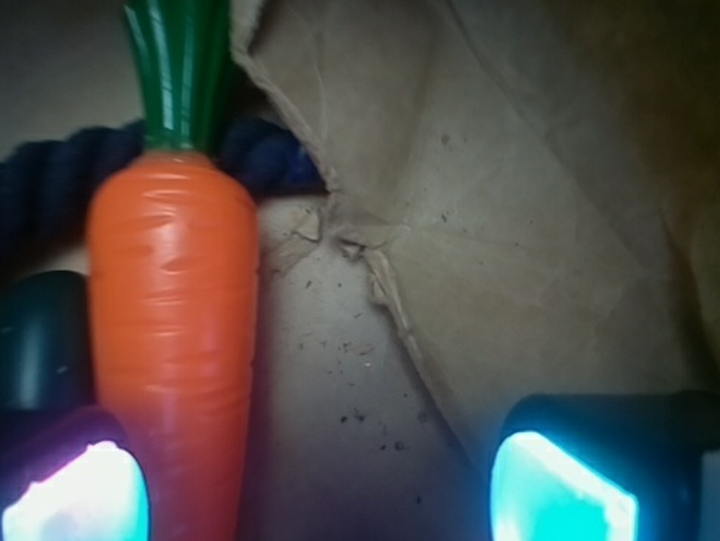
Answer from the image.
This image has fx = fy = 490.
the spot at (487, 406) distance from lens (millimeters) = 114
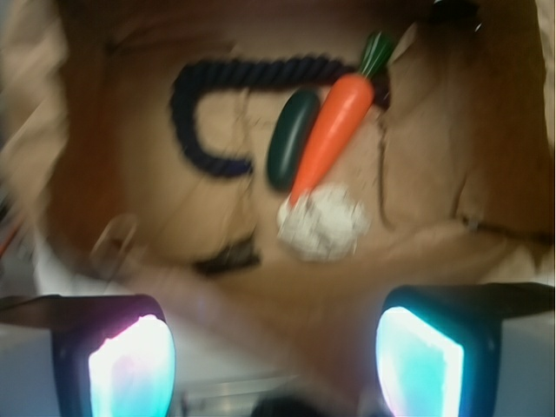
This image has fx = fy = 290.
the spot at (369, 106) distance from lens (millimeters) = 207
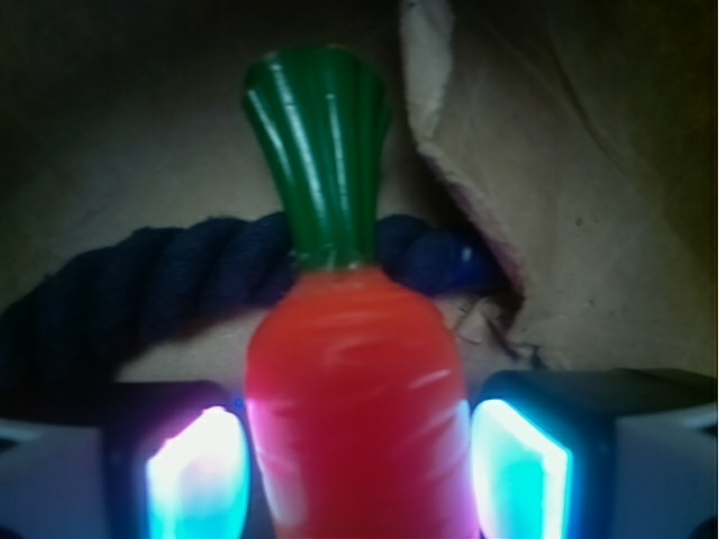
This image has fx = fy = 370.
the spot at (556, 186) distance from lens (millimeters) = 83
